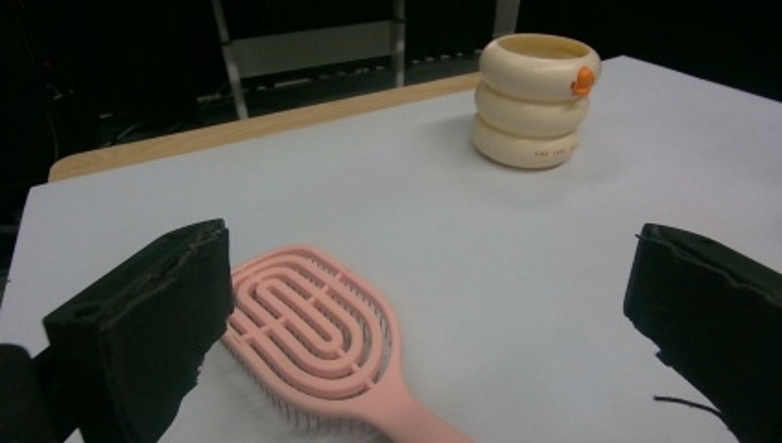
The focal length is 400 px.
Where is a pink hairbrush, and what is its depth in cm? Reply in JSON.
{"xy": [314, 336], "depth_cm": 19.3}
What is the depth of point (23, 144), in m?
1.148
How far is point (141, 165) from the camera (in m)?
0.377
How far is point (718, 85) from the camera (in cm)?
54.9
